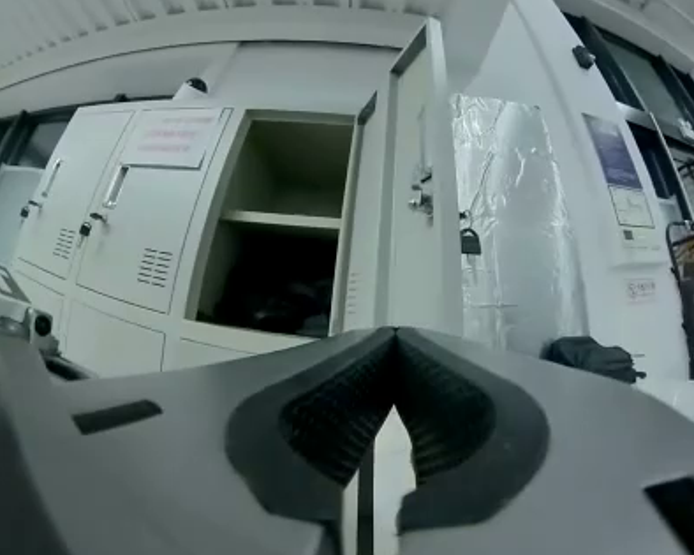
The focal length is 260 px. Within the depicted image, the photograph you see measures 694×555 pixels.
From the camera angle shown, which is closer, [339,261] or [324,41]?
[339,261]

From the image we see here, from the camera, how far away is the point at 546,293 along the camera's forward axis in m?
0.427

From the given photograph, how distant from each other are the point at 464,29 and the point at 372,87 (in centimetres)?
51.9

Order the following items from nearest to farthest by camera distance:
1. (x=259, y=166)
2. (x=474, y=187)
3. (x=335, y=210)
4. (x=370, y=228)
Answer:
(x=370, y=228) < (x=474, y=187) < (x=259, y=166) < (x=335, y=210)

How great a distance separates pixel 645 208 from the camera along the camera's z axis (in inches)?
31.34

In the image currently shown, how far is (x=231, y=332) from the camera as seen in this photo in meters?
0.426

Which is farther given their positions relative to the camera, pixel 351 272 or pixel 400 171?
pixel 351 272

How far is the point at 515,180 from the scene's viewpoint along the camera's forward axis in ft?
1.523

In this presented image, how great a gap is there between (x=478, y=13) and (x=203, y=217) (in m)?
1.278

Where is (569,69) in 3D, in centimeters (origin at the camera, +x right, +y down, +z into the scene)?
(138.1, -124.0, 95.4)

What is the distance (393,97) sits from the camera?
33.0 cm

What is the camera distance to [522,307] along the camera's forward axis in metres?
0.427

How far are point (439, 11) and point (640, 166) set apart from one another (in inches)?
56.80

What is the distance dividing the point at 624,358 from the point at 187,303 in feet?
2.474

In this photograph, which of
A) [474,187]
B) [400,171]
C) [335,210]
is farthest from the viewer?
[335,210]

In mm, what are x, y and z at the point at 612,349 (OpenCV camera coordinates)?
(465, 170, 357)

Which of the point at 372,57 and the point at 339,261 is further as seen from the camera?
the point at 372,57

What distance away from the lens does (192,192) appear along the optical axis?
0.466 m

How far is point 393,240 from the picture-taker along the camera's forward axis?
29.2 centimetres

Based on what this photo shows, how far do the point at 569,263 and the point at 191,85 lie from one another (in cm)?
99.1

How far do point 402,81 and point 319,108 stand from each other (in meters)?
0.217

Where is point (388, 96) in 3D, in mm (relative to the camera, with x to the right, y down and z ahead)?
(54, -267, 332)

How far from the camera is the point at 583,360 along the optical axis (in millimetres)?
353
